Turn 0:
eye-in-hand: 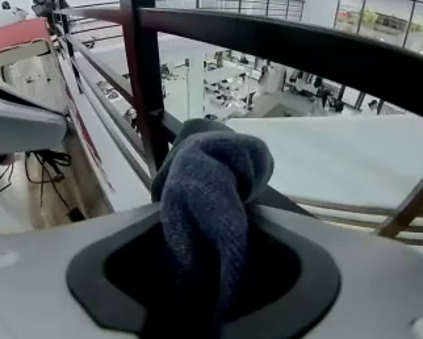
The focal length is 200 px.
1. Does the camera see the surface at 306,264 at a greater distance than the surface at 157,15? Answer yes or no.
No
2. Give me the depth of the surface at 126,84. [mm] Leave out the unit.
398
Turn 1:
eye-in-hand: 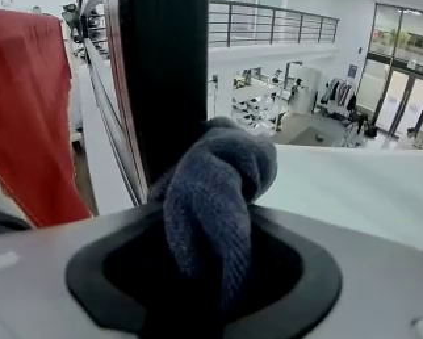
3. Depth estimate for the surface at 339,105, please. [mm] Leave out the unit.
6045
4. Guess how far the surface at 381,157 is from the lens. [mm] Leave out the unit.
1193
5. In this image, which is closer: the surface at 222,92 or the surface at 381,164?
surface at 381,164
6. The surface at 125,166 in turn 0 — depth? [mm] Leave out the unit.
889
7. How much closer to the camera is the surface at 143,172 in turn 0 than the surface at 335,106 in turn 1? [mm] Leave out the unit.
5526
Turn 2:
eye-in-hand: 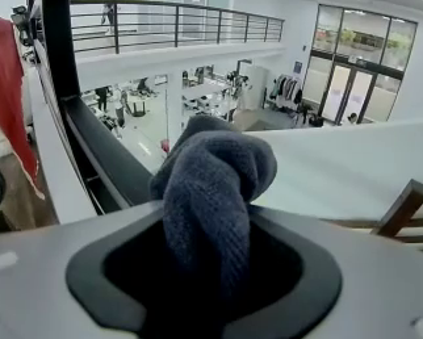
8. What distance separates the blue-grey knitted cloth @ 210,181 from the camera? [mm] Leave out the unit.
88
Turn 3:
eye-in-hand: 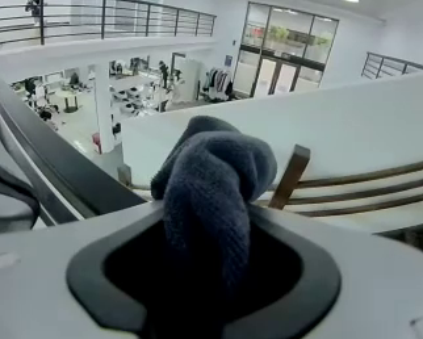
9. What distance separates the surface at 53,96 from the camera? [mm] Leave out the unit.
5739
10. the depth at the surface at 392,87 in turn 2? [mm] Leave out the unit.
4778
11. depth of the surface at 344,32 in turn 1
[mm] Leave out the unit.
4772
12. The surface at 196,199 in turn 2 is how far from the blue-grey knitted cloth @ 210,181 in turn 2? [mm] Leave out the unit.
10
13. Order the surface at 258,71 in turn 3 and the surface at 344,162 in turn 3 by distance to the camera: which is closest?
surface at 344,162 in turn 3
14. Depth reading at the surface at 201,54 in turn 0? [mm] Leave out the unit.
3327
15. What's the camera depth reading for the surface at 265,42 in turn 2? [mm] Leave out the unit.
5277
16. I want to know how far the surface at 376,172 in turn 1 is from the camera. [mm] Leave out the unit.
1269
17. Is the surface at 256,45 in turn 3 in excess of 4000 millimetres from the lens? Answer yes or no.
Yes
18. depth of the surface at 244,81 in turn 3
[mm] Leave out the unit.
7334
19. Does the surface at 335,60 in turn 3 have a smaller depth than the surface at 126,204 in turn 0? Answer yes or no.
No
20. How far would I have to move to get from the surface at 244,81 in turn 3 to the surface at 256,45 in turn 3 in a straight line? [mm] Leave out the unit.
1565
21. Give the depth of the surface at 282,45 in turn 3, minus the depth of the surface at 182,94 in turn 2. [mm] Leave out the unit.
1637
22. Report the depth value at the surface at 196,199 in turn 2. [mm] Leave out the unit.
88
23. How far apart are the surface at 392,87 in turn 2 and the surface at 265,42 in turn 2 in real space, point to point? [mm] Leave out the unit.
4580
